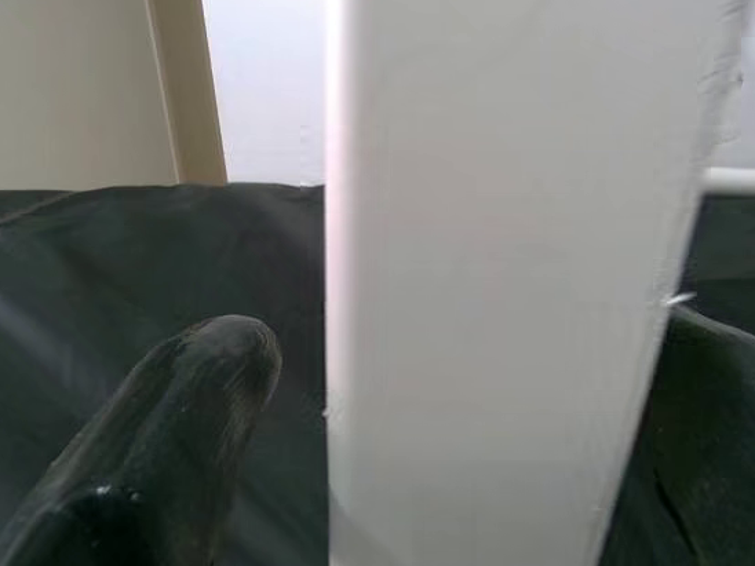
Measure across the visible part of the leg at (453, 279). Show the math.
Actual span: about 4.1 cm
Edges: (327, 279), (678, 279)
Apparent span = 678 - 327 = 351 px
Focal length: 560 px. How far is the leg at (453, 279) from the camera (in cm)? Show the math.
Distance from the camera = focal length * actual span / apparent span = 560 * 4.1 / 351 = 6.5 cm
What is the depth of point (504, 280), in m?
0.065
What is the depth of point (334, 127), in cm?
6.2
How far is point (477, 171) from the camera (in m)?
0.061
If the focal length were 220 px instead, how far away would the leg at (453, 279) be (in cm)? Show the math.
Distance from the camera = focal length * actual span / apparent span = 220 * 4.1 / 351 = 2.6 cm
